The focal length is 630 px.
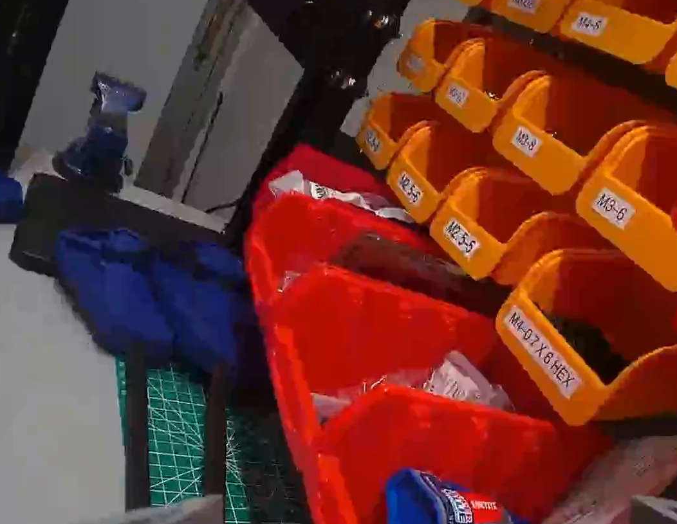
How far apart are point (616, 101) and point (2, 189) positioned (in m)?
0.46

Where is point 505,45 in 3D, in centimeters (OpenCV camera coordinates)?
(12.4, -16.8, 47.6)

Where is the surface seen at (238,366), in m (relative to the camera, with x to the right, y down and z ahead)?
(-0.069, 0.069, 0.427)

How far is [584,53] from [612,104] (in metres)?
0.07

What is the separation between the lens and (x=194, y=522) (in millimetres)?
100

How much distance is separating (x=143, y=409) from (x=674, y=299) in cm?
30.6

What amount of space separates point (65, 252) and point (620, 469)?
1.276ft

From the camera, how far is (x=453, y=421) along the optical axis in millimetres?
255

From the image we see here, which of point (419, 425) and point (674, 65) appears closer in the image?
point (419, 425)

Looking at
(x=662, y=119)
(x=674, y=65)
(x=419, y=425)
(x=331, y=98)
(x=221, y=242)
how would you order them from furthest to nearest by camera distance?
1. (x=221, y=242)
2. (x=331, y=98)
3. (x=662, y=119)
4. (x=674, y=65)
5. (x=419, y=425)

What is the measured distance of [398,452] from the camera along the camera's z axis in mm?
251

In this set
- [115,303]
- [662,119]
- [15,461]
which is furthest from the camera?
[115,303]

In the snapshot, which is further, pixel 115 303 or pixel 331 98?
pixel 331 98

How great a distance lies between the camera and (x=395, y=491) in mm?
246

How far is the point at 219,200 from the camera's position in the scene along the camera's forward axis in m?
2.14

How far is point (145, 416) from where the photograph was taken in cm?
37.4

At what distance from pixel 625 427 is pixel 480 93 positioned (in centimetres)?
24.8

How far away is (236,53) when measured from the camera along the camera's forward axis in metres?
2.18

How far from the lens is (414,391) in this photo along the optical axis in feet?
0.82

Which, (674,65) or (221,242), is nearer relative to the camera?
(674,65)

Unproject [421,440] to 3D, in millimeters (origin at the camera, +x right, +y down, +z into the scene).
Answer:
(33, 73, 251)

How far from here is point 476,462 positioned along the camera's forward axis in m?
0.27

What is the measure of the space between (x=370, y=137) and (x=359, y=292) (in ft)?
0.86
